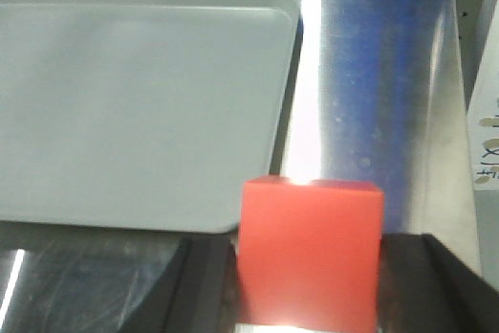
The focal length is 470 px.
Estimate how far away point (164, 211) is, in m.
0.319
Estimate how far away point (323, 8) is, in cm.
44.3
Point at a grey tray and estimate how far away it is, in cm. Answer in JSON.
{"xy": [141, 93], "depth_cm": 38.4}
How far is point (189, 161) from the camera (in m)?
0.341
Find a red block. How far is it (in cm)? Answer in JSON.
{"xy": [309, 244], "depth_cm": 10.6}
